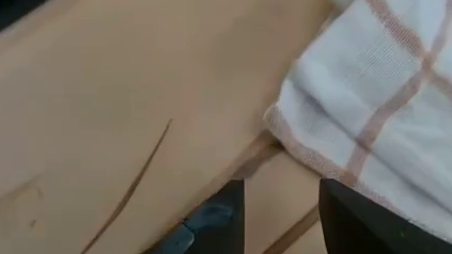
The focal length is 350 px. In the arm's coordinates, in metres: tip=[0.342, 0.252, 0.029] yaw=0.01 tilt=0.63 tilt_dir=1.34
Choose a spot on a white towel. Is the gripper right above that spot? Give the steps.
White towel: at (432, 109)
Going straight down, the gripper lands at: (261, 206)
Offset right in the image ≈ 0.077 m
Offset up in the image ≈ 0.043 m
Image right, in the arm's axes = (cos(yaw), sin(yaw)) = (cos(0.01), sin(0.01)) = (1.000, 0.010)
Image up, in the arm's axes = (-sin(yaw), cos(yaw)) = (-0.010, 1.000)
Move = offset right × image right + offset up × image up = 0.077 × (1.000, 0.010) + 0.043 × (-0.010, 1.000) = (0.077, 0.044) m
Target = tip + move = (0.342, 0.252) + (0.077, 0.044) = (0.419, 0.296) m
Distance to move = √(0.077² + 0.044²) = 0.089 m
Lined up (within 0.02 m)? 0.089 ≥ 0.02, so no
